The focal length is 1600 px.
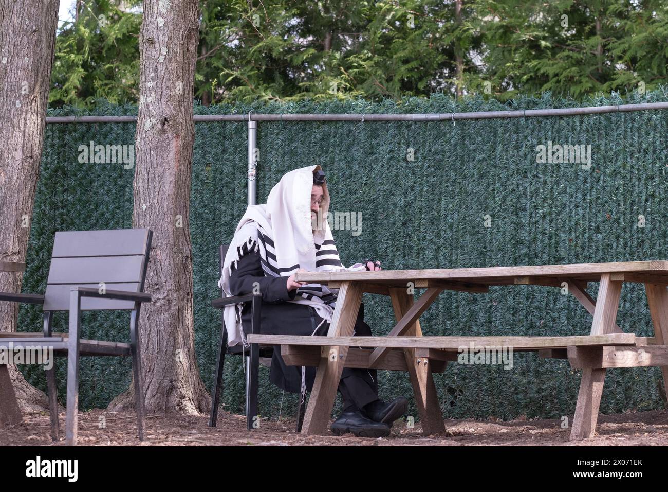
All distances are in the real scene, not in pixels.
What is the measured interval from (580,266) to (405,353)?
1837mm

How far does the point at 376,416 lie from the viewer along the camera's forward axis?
25.4ft

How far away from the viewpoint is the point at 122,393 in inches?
398

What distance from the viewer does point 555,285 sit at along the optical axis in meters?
8.16

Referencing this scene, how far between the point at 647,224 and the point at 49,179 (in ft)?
14.7

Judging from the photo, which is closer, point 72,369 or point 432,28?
point 72,369

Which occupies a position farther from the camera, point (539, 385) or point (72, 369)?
point (539, 385)

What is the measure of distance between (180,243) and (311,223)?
116 centimetres

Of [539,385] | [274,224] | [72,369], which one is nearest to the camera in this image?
[72,369]

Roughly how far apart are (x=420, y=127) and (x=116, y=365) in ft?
9.33

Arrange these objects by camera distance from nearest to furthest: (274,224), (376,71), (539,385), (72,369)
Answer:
1. (72,369)
2. (274,224)
3. (539,385)
4. (376,71)

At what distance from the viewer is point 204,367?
1146 cm

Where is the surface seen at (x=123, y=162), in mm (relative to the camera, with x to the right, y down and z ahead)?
(-1554, -617, 11820)

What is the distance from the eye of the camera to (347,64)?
69.1 feet

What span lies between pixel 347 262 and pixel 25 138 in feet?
7.77

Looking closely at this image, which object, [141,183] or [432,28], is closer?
[141,183]

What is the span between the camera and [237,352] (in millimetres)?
8687

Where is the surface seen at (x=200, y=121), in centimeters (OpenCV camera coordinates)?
(-98, -92, 1178)

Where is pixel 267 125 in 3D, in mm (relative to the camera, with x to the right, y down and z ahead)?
(-479, -874, 11609)

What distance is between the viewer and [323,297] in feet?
28.8

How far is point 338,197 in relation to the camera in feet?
37.0

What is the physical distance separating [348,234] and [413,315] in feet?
10.6
